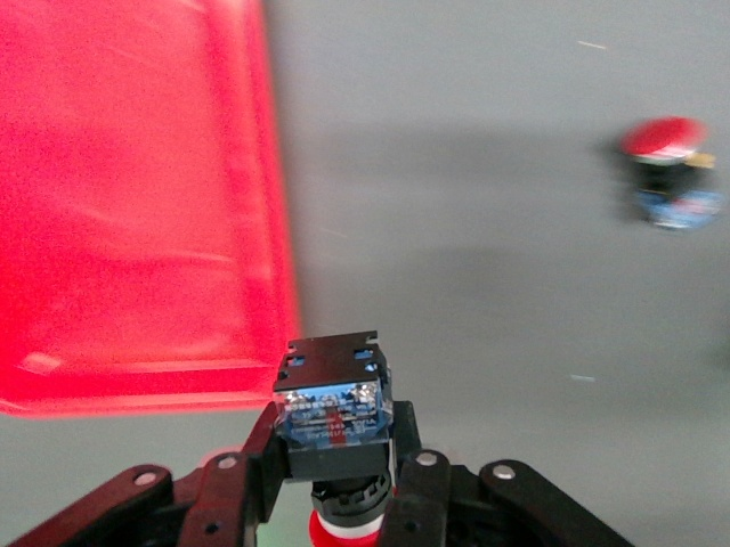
> How long is the red-capped button seen at [663, 139] from one end to the other? In inches, please. A rough figure will do.
~2 inches
